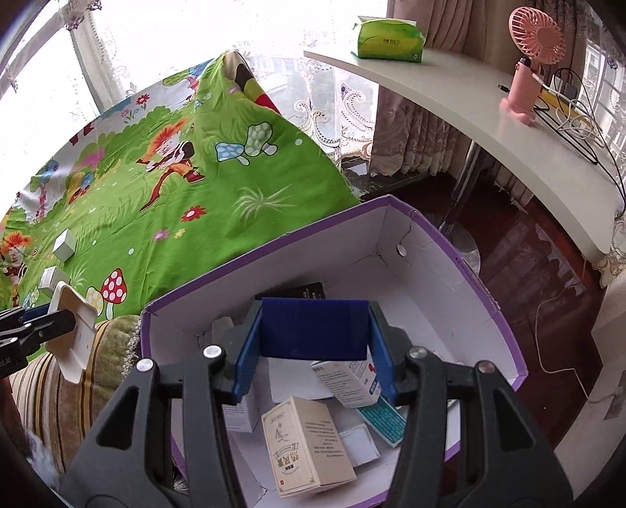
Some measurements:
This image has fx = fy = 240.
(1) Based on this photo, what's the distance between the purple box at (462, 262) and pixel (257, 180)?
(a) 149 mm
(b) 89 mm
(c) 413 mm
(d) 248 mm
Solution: (d)
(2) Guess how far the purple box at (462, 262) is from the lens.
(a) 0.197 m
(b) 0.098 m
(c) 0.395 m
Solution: (a)
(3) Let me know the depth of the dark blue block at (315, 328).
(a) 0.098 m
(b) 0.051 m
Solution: (a)
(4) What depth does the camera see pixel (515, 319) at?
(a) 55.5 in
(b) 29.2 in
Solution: (b)
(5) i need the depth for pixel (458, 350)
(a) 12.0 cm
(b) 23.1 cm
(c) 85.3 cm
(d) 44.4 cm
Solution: (b)
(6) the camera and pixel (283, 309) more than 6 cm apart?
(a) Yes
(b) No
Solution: (a)
